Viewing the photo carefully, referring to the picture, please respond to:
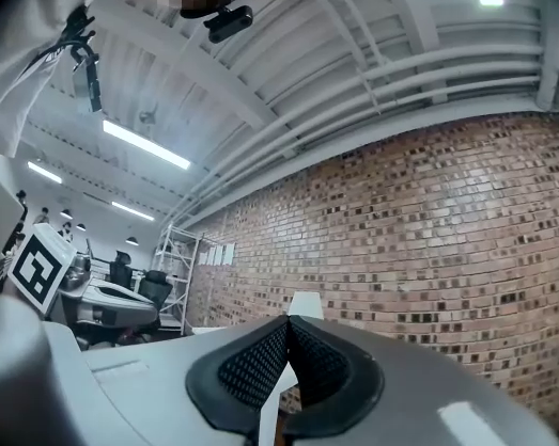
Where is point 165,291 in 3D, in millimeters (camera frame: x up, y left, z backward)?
(-873, 1518, -1777)

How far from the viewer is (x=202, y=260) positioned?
103.17 inches

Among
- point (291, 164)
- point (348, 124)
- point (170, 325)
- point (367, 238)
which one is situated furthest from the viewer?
point (170, 325)

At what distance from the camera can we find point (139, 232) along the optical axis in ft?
14.437

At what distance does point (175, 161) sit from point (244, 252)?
141.7 centimetres

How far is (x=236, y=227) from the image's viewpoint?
2.202 meters

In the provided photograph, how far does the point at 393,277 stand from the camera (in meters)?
0.796

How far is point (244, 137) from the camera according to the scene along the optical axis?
2.115 meters

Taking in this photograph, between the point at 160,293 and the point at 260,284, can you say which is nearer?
the point at 260,284

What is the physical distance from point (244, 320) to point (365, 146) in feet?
6.720

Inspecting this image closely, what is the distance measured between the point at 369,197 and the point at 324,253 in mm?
540

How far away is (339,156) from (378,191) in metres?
0.586

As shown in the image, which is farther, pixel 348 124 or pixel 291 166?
pixel 291 166

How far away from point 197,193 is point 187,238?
92.8 centimetres

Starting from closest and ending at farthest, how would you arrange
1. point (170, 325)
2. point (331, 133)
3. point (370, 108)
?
1. point (370, 108)
2. point (331, 133)
3. point (170, 325)

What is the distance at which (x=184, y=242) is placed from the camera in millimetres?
3212

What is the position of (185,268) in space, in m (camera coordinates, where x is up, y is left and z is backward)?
(-0.903, 1.946, -3.004)

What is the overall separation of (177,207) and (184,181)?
67.8 centimetres

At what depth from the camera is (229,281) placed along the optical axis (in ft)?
6.143

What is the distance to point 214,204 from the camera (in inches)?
124.64

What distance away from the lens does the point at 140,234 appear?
4422 millimetres

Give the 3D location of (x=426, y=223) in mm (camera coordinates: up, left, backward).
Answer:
(15, -894, -769)
